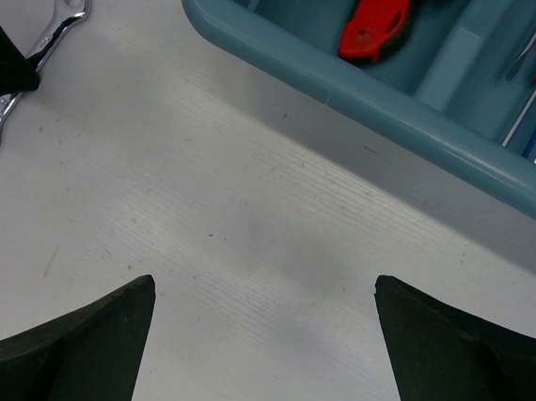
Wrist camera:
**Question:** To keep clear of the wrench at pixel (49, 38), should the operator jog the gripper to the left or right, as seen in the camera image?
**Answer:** Right.

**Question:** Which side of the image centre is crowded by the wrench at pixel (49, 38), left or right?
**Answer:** Left.

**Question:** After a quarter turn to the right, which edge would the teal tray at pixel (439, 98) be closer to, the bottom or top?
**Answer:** Bottom.

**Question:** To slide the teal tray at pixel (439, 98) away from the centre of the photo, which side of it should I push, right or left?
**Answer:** Left.

